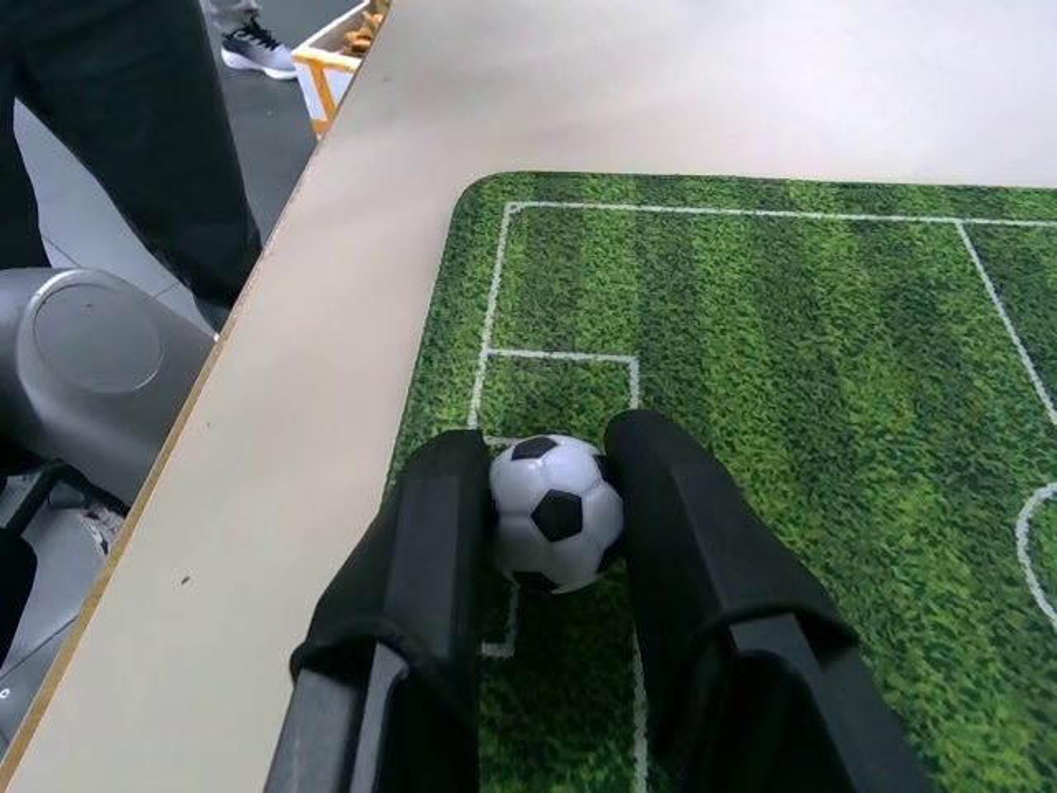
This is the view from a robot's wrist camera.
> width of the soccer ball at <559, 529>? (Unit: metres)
0.016 metres.
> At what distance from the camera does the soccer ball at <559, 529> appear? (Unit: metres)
0.082 metres.
